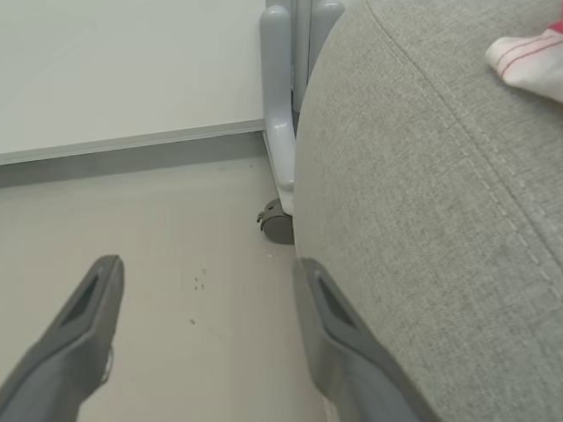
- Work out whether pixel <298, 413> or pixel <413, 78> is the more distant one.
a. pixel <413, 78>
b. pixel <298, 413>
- b.
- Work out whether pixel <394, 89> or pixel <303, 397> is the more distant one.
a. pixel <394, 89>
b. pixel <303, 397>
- b.
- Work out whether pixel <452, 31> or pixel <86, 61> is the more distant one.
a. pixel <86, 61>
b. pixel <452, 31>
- a.
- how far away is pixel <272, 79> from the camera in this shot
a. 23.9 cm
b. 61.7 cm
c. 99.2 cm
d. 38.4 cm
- b.
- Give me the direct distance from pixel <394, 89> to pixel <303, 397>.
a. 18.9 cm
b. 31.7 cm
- b.
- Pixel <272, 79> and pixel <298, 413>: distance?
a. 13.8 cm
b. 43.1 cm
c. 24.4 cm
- b.
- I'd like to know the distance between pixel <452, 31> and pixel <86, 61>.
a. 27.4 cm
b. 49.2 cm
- b.
